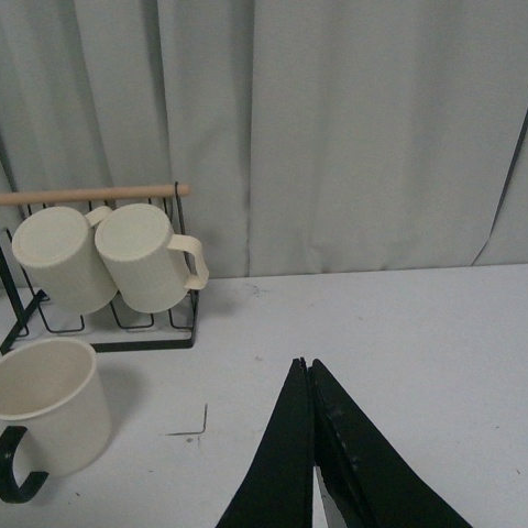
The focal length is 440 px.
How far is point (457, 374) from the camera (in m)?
0.465
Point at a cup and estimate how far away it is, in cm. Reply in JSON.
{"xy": [41, 395], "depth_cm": 40.7}
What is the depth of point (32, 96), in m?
0.455
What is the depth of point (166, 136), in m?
0.497
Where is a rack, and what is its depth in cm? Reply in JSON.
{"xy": [171, 195], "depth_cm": 47.5}
